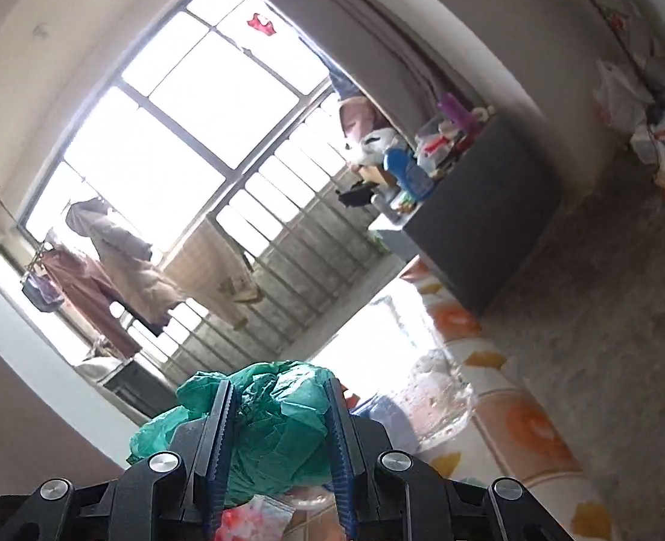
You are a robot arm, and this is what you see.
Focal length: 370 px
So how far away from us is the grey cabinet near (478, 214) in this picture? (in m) 1.12 metres.
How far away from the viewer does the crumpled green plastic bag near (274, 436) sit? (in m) 0.11 metres.
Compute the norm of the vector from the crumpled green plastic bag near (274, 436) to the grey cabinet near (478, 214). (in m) 1.15 metres.
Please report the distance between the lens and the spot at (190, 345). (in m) 2.58 metres.
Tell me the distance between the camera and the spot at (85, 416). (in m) 1.23 metres.
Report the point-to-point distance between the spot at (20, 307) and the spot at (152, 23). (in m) 2.18 metres.
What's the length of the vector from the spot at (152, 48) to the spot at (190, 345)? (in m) 2.36 metres.
